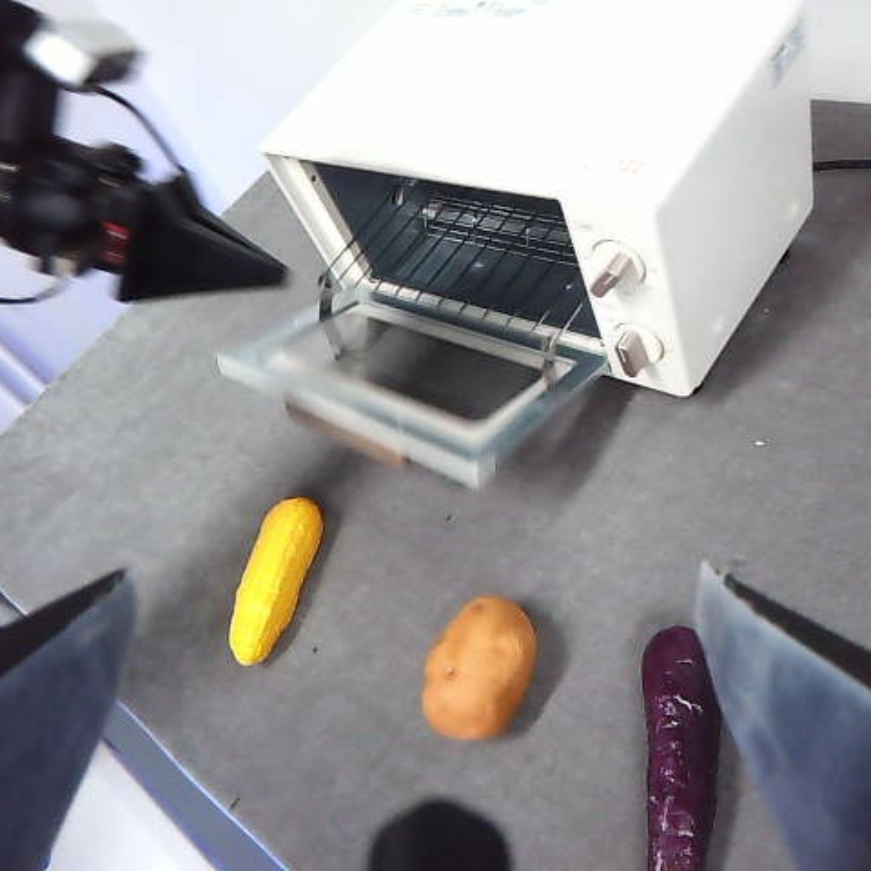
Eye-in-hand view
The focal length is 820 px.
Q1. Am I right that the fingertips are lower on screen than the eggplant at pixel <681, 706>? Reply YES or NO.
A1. NO.

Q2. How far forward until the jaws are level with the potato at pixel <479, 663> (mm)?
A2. Close to 294 mm.

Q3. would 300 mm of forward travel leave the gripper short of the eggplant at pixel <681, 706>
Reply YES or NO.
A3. NO

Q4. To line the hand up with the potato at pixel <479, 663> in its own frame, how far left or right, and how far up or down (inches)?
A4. You'd move 1.3 in right and 9.3 in down.

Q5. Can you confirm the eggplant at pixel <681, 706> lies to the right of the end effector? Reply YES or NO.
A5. YES

